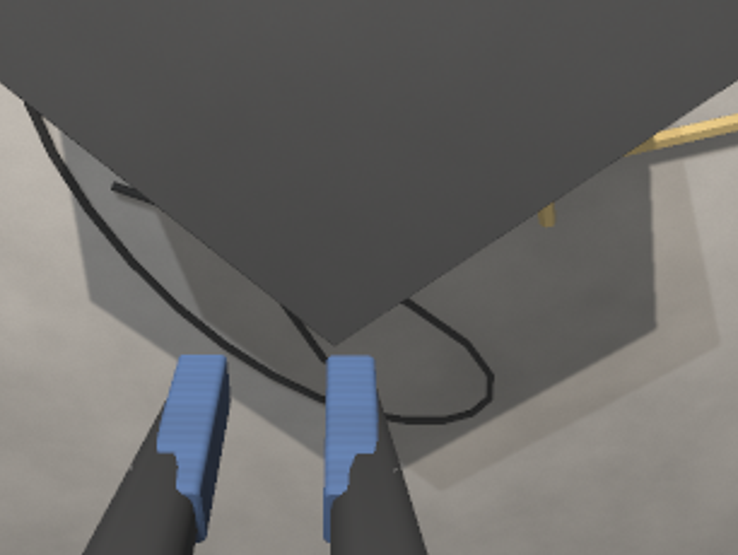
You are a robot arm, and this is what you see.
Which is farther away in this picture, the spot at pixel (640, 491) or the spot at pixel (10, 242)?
The spot at pixel (640, 491)
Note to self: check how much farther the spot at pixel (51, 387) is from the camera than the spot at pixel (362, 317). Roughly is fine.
11 centimeters
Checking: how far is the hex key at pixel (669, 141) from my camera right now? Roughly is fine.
21 centimeters
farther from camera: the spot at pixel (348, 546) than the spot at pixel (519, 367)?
No
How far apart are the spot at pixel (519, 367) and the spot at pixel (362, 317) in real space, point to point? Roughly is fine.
14 centimeters
